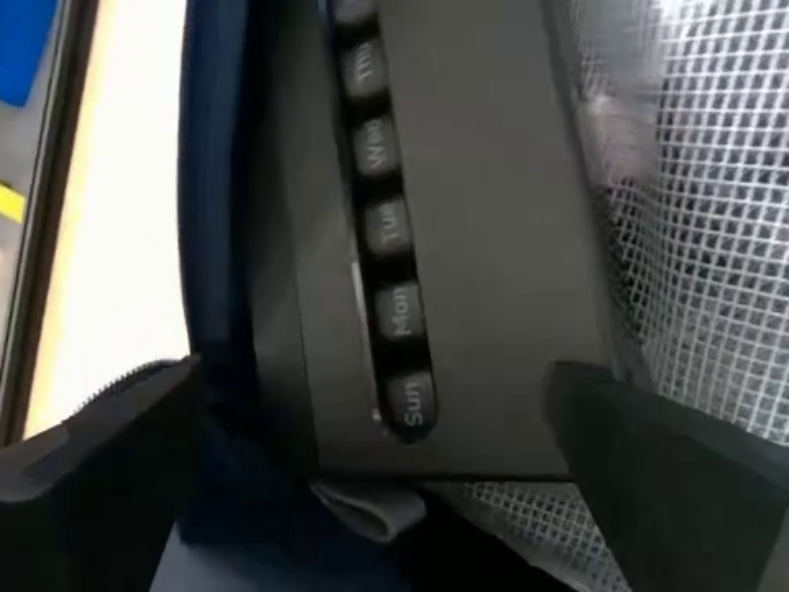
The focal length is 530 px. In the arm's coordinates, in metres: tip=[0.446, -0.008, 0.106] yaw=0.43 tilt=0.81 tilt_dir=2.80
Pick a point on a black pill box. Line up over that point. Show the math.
Black pill box: at (452, 247)
Going straight down, the gripper lands at: (423, 392)
Gap right in the picture ≈ 0.012 m
Gap up in the picture ≈ 0.033 m
Picture right, in the arm's axes = (cos(yaw), sin(yaw)) = (cos(0.43), sin(0.43)) = (0.909, 0.417)
Picture up, in the arm's axes = (-sin(yaw), cos(yaw)) = (-0.417, 0.909)
Move = gap right * picture right + gap up * picture up = 0.012 * (0.909, 0.417) + 0.033 * (-0.417, 0.909) = (-0.003, 0.035) m
New position = tip + move = (0.446, -0.008) + (-0.003, 0.035) = (0.443, 0.027) m
Length of the move = sqrt((-0.003)^2 + 0.035^2) = 0.035 m
Lined up to begin with (within 0.02 m)? 0.035 >= 0.02, so no
